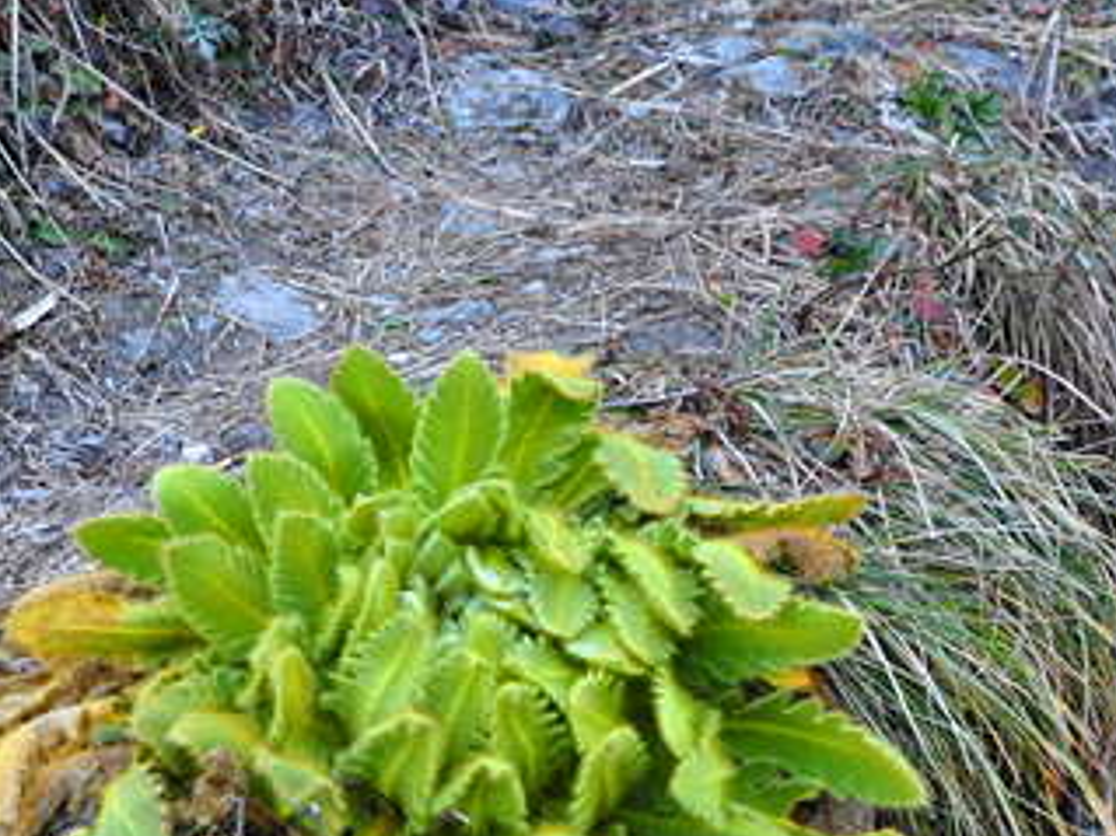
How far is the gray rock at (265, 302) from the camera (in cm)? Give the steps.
Endpoints: (221, 281), (316, 329)
Physical size ≈ 19.9 cm
Size in the image = √((316 − 221)² + (329 − 281)²) = 106 px
Focal length ≈ 1800 px
Distance = focal length × physical size / size in the image = 1800 × 19.9 / 106 = 337.9 cm
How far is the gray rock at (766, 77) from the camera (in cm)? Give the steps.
Endpoints: (738, 76), (802, 76)
Physical size ≈ 14.0 cm
Size in the image = 802 − 738 = 64 px
Distance = focal length × physical size / size in the image = 1800 × 14.0 / 64 = 393.8 cm
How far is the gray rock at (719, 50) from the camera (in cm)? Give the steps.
Endpoints: (675, 61), (759, 45)
Physical size ≈ 19.0 cm
Size in the image = √((759 − 675)² + (61 − 45)²) = 86 px
Distance = focal length × physical size / size in the image = 1800 × 19.0 / 86 = 397.7 cm
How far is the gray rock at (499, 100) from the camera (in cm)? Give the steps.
Endpoints: (439, 96), (573, 97)
Physical size ≈ 29.2 cm
Size in the image = √((573 − 439)² + (97 − 96)²) = 134 px
Distance = focal length × physical size / size in the image = 1800 × 29.2 / 134 = 392.2 cm
